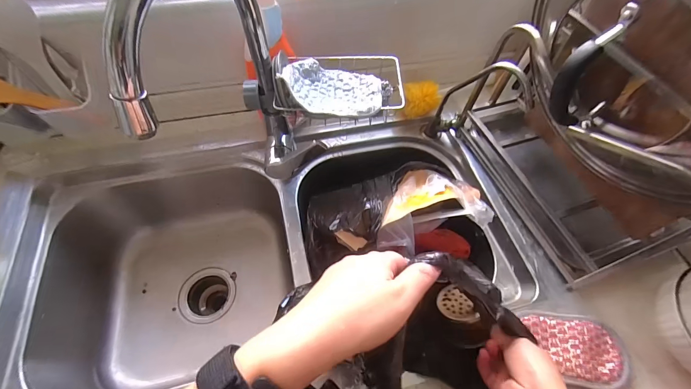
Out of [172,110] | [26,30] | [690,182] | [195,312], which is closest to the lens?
[690,182]

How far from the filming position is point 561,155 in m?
0.505

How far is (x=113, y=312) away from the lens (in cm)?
60.0

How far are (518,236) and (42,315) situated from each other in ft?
2.419

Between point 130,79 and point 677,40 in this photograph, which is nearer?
point 130,79

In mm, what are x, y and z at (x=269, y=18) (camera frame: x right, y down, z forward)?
(-109, -253, 462)

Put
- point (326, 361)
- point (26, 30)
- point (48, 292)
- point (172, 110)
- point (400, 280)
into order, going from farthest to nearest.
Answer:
point (172, 110)
point (48, 292)
point (26, 30)
point (400, 280)
point (326, 361)

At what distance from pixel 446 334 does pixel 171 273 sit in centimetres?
58.6

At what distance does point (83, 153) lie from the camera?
604mm

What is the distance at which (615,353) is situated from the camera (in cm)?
41.0

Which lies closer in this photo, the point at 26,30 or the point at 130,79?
the point at 130,79

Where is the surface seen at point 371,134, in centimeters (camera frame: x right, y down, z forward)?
(5.1, -11.9, 63.5)

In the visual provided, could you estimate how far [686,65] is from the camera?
33.1cm

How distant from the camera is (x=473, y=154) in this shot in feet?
1.933

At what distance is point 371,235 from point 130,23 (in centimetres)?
29.3

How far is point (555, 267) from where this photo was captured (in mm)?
477

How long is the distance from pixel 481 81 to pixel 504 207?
21.3cm

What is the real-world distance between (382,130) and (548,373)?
1.513 ft

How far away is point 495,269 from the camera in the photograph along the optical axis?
516 millimetres

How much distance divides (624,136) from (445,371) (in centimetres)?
34.7

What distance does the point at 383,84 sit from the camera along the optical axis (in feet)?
1.501

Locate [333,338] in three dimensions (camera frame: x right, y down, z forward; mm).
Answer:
(-7, 84, 187)

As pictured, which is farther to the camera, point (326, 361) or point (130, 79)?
point (130, 79)
